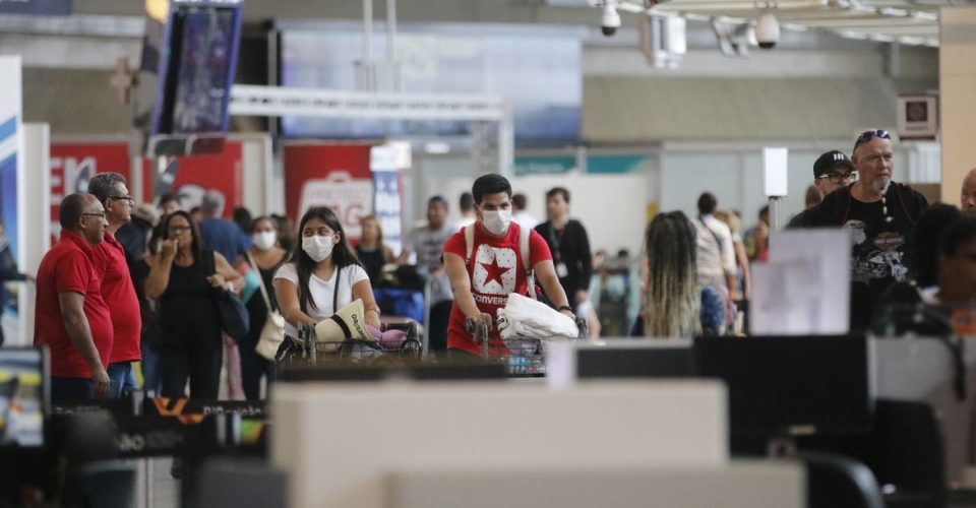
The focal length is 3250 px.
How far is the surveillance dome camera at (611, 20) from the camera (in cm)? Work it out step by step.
Endpoints: (610, 0), (610, 36)
Physical size ≈ 37.8 cm
Apparent size = 36 − 0 = 36 px
Depth = focal length × physical size / apparent size = 3250 × 37.8 / 36 = 3412.5 cm
